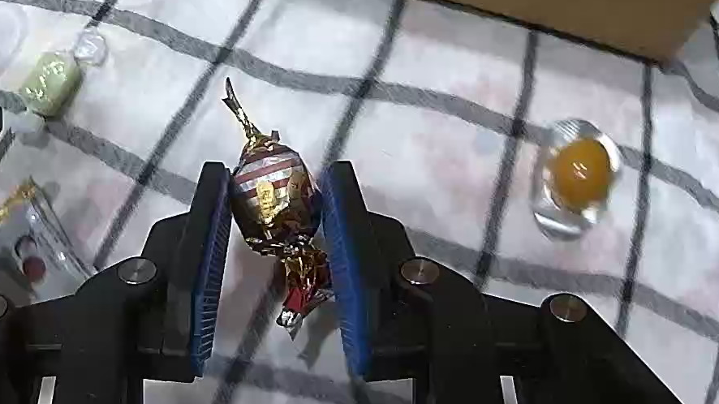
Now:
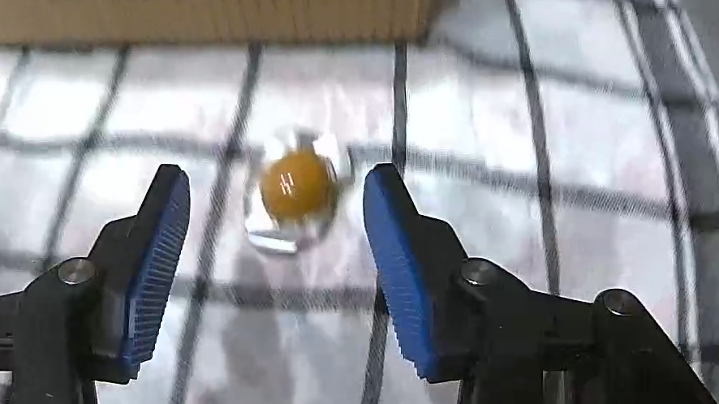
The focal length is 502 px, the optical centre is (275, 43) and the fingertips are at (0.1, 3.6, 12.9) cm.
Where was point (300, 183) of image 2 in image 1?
[592, 173]
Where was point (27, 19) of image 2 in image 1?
out of view
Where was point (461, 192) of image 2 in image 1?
[684, 206]
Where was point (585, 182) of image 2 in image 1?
out of view
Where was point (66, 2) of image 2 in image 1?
out of view
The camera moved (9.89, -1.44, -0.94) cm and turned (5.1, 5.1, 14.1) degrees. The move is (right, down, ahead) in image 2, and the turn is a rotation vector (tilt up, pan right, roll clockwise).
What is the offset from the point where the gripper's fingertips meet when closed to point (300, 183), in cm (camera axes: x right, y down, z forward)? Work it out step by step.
Same point in image 1: (592, 173)
Lens distortion: too large to triangulate
Depth ≈ 15.9 cm
Right of the camera ≈ 0.8 cm
Down from the camera ≈ 4.6 cm
Offset = (right, down, depth) - fingertips = (0.8, 4.6, 15.9) - (0.1, 3.6, 12.9) = (0.7, 1.0, 3.0) cm
Would the fingertips close on that exact spot? no
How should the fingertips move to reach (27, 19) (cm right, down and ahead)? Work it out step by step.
Same point in image 1: out of view, so can't triangulate
Depth ≈ 20.7 cm
Right of the camera ≈ -11.2 cm
Down from the camera ≈ -1.1 cm
Offset = (right, down, depth) - fingertips = (-11.2, -1.1, 20.7) - (0.1, 3.6, 12.9) = (-11.3, -4.7, 7.8) cm
Would the fingertips close on that exact spot? no
